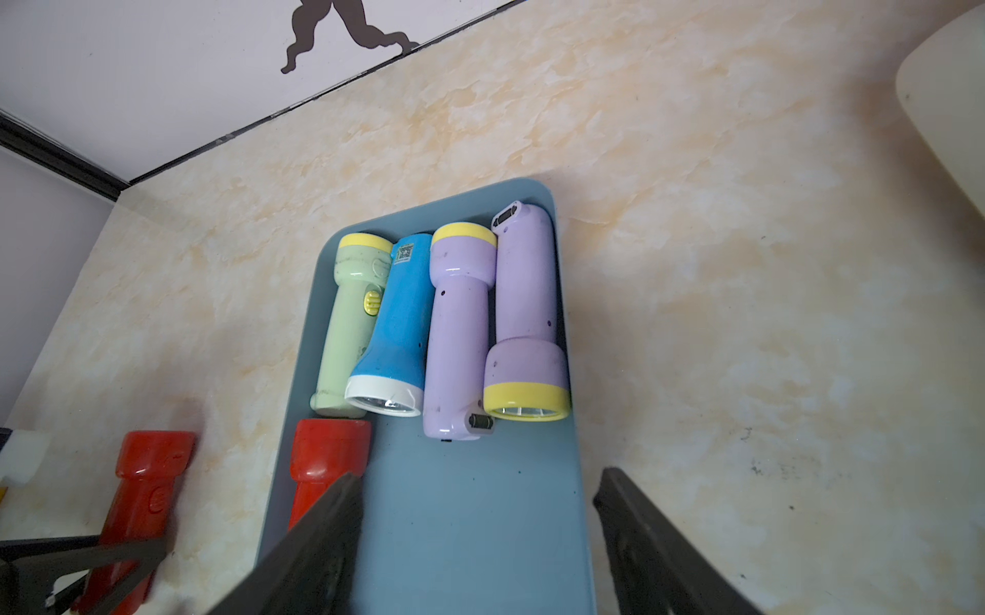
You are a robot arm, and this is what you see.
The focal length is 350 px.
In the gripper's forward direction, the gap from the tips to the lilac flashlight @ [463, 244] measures 14.4 cm.
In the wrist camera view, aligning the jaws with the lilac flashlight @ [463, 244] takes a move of 1.3 cm left and 2.0 cm up.
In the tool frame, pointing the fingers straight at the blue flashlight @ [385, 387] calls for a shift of 5.7 cm left and 4.5 cm down.
